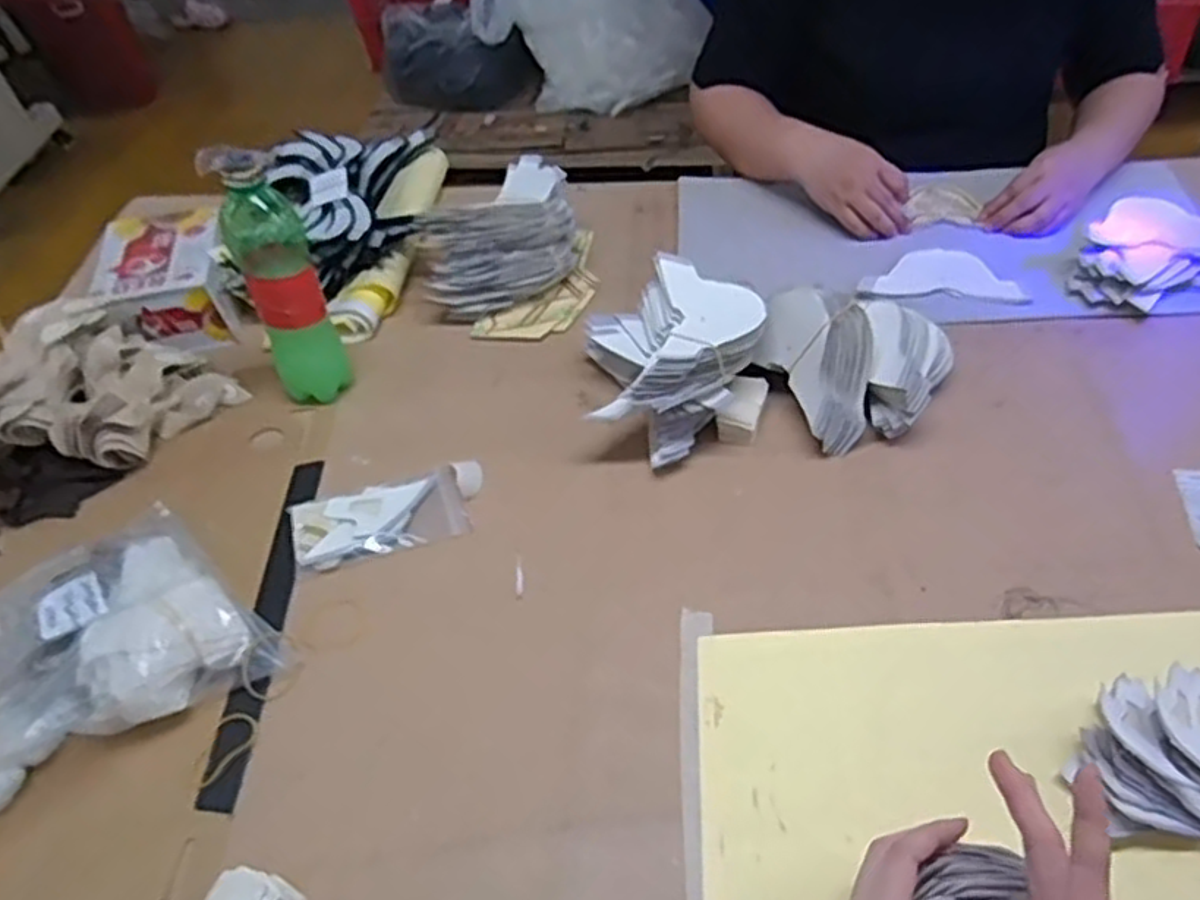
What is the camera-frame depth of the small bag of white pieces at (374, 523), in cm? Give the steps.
Opposite edges: (291, 535), (481, 487)
Real span across the line of sight: about 15.3 cm
Span in the image = sqrt((481 - 291)^2 + (535 - 487)^2) = 196 px
Focal length: about 860 px
Distance from the camera = focal length * real span / span in the image = 860 * 15.3 / 196 = 67.1 cm
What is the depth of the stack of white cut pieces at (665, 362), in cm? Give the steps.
Opposite edges: (766, 308), (650, 463)
Real span across the line of sight: about 16.8 cm
Span in the image = sqrt((766 - 650)^2 + (463 - 308)^2) = 194 px
Distance from the camera = focal length * real span / span in the image = 860 * 16.8 / 194 = 74.5 cm
